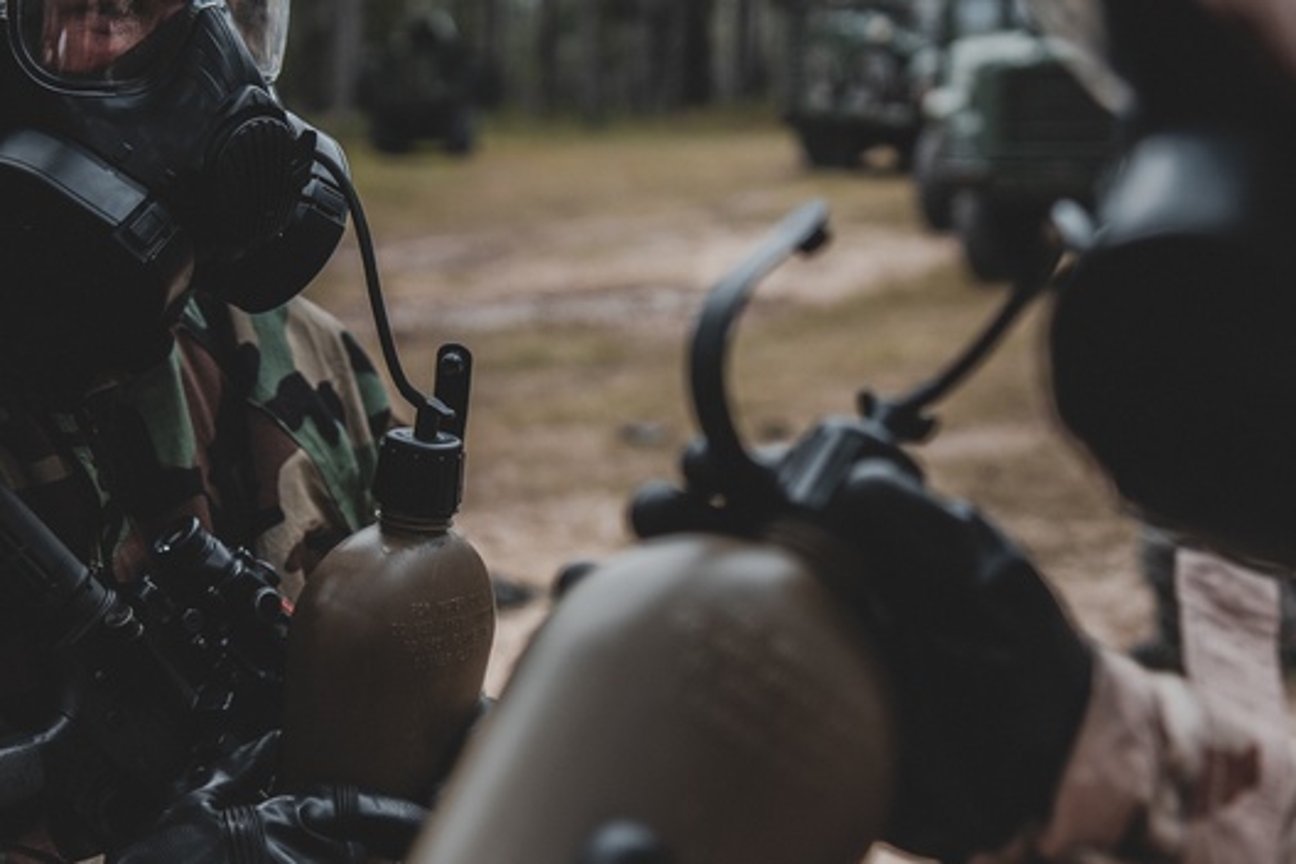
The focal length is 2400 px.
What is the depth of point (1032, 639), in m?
0.843
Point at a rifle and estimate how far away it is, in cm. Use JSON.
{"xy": [18, 568], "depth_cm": 112.1}
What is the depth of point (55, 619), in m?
1.128
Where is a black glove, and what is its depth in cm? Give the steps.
Location: (965, 663)
Edges: (906, 472), (1010, 835)
Size in pixels = √((1010 - 906)² + (835 - 472)²) = 378 px
True size ≈ 13.2 cm
Depth = focal length × true size / size in pixels = 2400 × 13.2 / 378 = 83.8 cm
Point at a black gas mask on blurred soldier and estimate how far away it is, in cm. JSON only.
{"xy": [1208, 244], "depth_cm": 71.7}
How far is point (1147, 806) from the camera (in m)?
0.879
